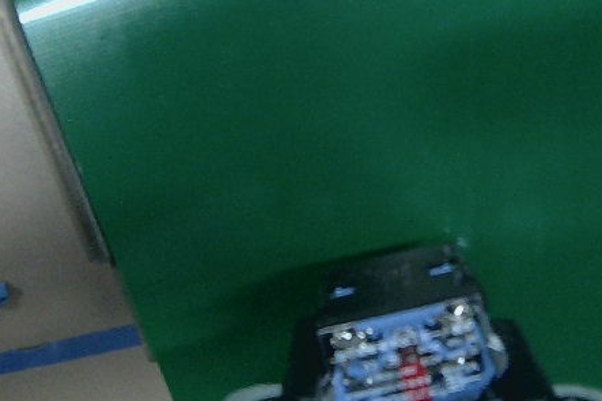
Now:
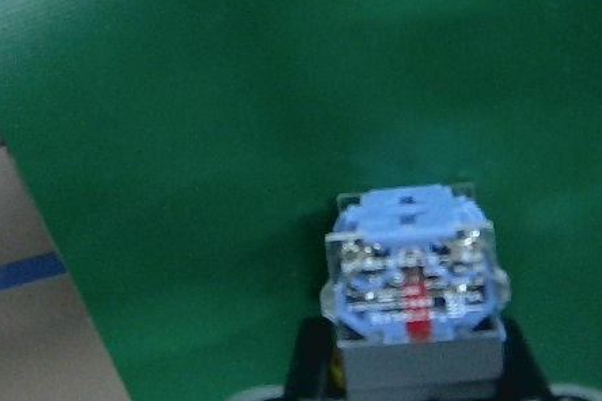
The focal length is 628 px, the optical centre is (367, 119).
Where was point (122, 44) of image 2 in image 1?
[232, 176]
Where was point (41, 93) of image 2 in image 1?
[153, 215]
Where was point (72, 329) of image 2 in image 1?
out of view
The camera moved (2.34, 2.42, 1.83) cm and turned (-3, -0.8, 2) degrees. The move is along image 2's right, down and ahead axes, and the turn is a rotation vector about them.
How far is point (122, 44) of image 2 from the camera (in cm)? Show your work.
Same point in image 1: (232, 176)
Lens distortion: small
With the camera's turn undone = (232, 176) rotated by (3, 0.8, -2) degrees = (243, 147)
Shift in x = 243 - 122 = 121 px
Pixels from centre = 243 - 367 = -124 px
Depth = (focal length · move right - pixels from centre · move ahead) / shift = (628 · 2.34 - (-124) · 1.83) / 121 = (1469.52 - (-226.92)) / 121 = 1696.44 / 121 = 14.0 cm
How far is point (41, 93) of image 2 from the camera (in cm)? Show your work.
Same point in image 1: (153, 215)
Lens distortion: small
With the camera's turn undone = (153, 215) rotated by (3, 0.8, -2) degrees = (167, 188)
Shift in x = 167 - 41 = 126 px
Pixels from centre = 167 - 367 = -200 px
Depth = (focal length · move right - pixels from centre · move ahead) / shift = (628 · 2.34 - (-200) · 1.83) / 126 = (1469.52 - (-366)) / 126 = 1835.52 / 126 = 14.6 cm
